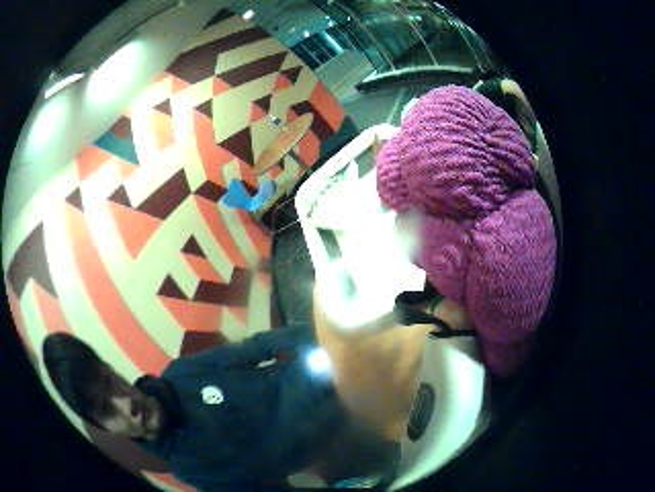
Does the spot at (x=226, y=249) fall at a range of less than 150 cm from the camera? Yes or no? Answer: no
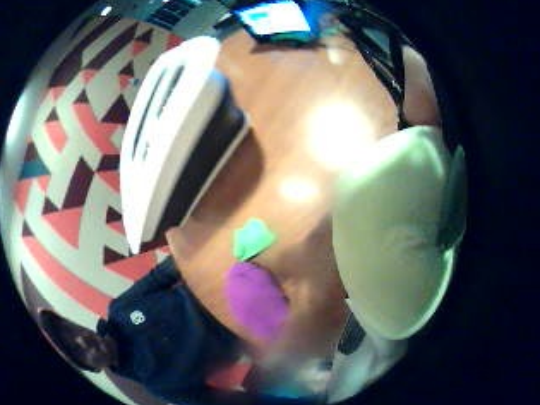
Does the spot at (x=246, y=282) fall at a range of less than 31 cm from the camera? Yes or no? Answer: yes
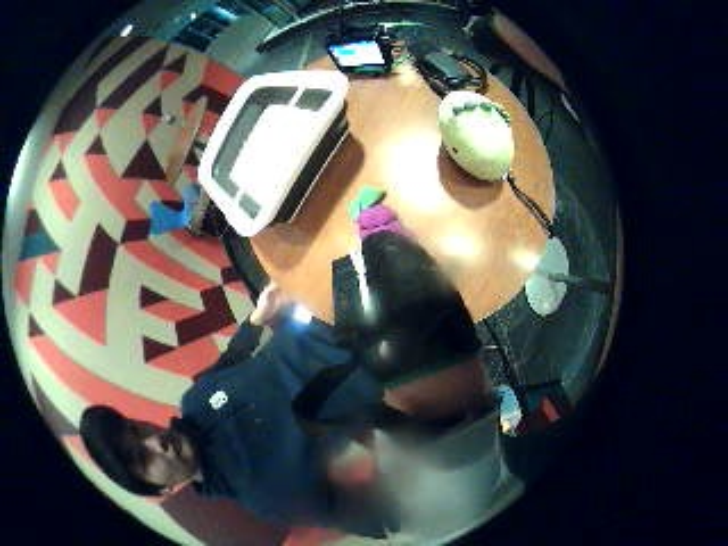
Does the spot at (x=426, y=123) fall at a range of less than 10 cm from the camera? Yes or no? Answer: no
